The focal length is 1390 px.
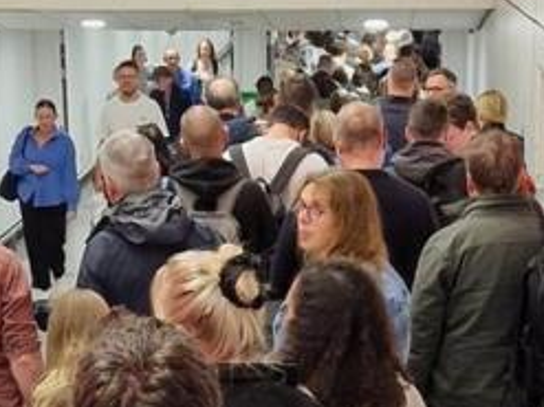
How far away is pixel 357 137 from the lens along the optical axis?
4909 millimetres

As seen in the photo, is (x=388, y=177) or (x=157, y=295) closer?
(x=157, y=295)

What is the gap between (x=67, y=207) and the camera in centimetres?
1027

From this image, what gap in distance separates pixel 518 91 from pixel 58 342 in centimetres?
576

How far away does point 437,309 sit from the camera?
415 centimetres

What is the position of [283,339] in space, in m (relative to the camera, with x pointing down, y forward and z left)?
(0.29, 2.90, -0.02)

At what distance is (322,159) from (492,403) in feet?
7.01

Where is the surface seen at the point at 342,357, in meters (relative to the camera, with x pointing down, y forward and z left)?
(0.31, 2.81, -0.14)

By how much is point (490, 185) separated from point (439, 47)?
14.9 meters

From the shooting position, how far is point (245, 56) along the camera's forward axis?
2082cm

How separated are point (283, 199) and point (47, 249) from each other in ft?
15.3

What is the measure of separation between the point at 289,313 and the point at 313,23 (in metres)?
8.60

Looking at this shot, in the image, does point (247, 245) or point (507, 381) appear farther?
point (247, 245)

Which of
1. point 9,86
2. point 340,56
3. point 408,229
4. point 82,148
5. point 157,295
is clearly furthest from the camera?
point 340,56

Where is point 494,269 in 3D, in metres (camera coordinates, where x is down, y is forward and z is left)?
(0.20, 4.12, -0.66)

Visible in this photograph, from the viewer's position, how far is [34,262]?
10298 millimetres

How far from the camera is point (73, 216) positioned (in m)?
13.1

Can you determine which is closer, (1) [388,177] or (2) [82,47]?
(1) [388,177]

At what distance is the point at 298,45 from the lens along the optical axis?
85.4ft

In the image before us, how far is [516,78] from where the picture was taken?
8885 mm

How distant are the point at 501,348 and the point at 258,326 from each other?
5.41ft

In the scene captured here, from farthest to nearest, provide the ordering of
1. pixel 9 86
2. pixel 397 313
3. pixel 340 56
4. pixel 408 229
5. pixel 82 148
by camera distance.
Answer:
1. pixel 340 56
2. pixel 82 148
3. pixel 9 86
4. pixel 408 229
5. pixel 397 313

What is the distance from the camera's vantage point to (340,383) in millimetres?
2795
